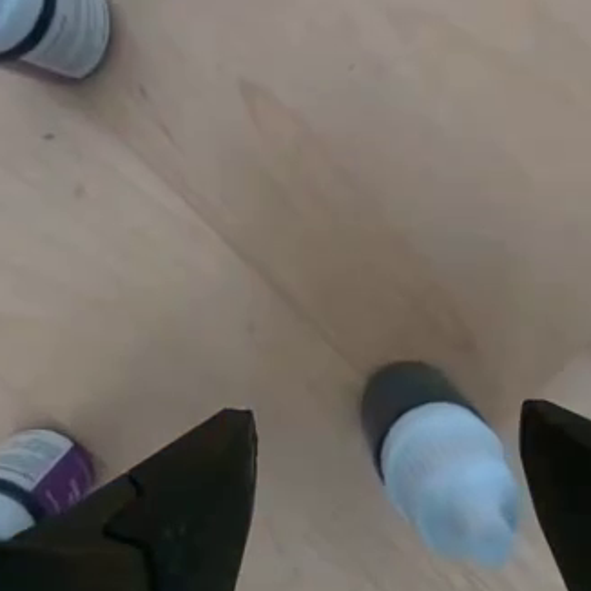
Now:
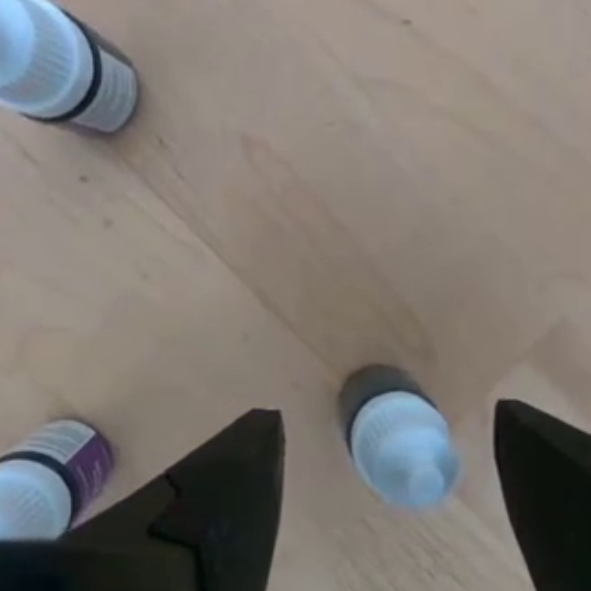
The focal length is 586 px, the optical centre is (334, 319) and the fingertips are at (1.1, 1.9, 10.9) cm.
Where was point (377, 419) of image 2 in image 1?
[420, 441]
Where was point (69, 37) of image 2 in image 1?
out of view
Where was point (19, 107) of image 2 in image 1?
out of view
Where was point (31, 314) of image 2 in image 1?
out of view
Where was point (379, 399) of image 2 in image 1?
[418, 413]
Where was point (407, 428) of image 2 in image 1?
[461, 457]
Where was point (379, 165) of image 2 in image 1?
[411, 119]
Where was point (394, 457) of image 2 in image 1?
[447, 497]
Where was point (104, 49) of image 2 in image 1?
out of view
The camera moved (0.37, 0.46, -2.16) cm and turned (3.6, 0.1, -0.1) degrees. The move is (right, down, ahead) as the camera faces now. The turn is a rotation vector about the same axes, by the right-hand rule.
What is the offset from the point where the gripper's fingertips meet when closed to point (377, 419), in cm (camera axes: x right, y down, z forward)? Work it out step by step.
Same point in image 1: (420, 441)
Lens distortion: small
Without the rotation = (420, 441) rotated by (-3.6, -0.1, 0.1) degrees = (420, 480)
Disparity in y = 480 - 419 = 61 px
Pixels from centre = 480 - 319 = 161 px
Depth = (focal length × move down - pixels from centre × move ahead) / disparity = (586 × 0.46 - 161 × (-2.16)) / 61 = (269.56 - (-347.76)) / 61 = 617.32 / 61 = 10.1 cm
Right of the camera = (x - centre x) × depth / focal length = (377 - 334) × 10.1 / 586 = 0.7 cm
Down from the camera = (y - centre y) × depth / focal length = (419 - 319) × 10.1 / 586 = 1.7 cm
From the fingertips = (right, down, depth) - fingertips = (0.7, 1.7, 10.1) - (1.1, 1.9, 10.9) = (-0.4, -0.2, -0.8) cm
Would closing now pinch that exact spot? yes
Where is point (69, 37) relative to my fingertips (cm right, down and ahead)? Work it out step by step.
Same point in image 1: out of view, so can't triangulate
Depth ≈ 9.1 cm
Right of the camera = (x - centre x) × depth / focal length = (69 - 334) × 9.1 / 586 = -4.1 cm
Down from the camera = (y - centre y) × depth / focal length = (37 - 319) × 9.1 / 586 = -4.4 cm
From the fingertips = (right, down, depth) - fingertips = (-4.1, -4.4, 9.1) - (1.1, 1.9, 10.9) = (-5.2, -6.3, -1.8) cm
Would closing now pinch that exact spot? no
